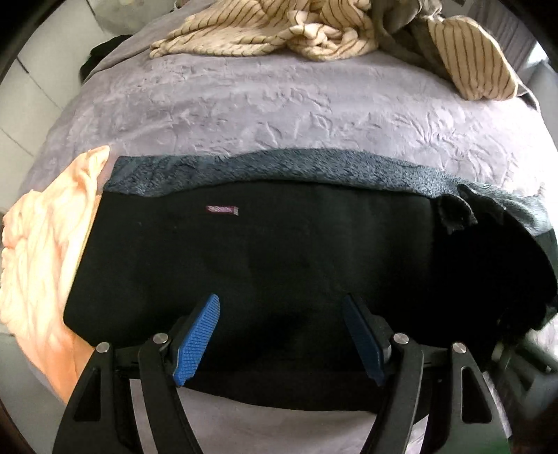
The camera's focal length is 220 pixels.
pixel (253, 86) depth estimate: 21.1 cm
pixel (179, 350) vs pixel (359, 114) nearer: pixel (179, 350)
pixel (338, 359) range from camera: 12.5 cm
